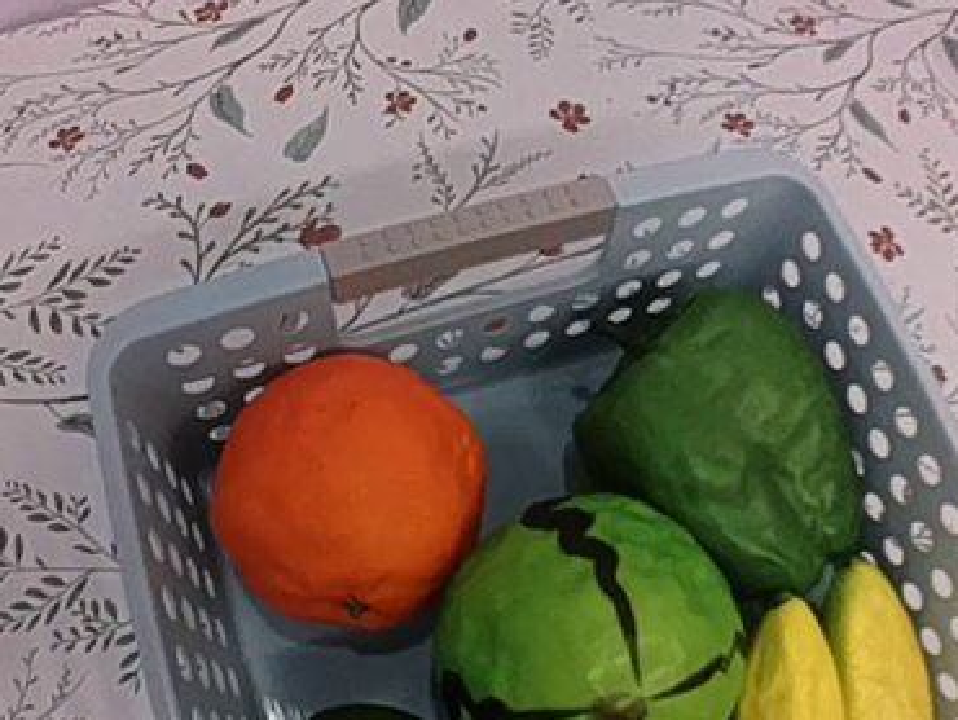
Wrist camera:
| the orange width (real) | 7 centimetres |
| the basket/the orange farther from lens | the basket |
| farther target (the green ball, the green pepper) | the green pepper |
